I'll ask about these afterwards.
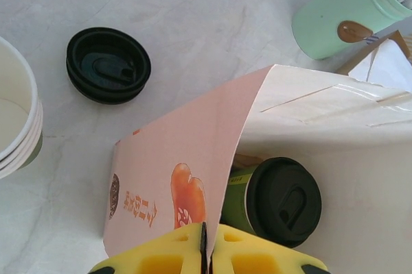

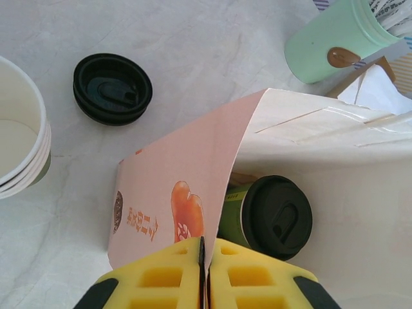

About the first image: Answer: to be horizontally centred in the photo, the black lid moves right.
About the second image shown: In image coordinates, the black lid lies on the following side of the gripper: left.
